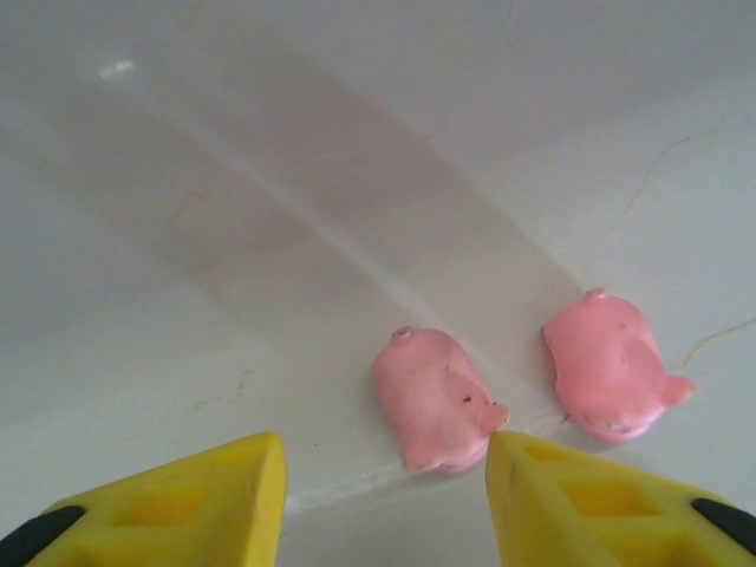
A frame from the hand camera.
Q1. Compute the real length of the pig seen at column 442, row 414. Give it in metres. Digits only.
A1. 0.04

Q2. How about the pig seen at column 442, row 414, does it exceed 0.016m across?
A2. yes

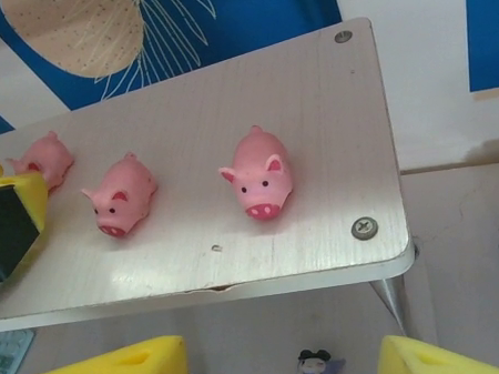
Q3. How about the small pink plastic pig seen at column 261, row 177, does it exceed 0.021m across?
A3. yes

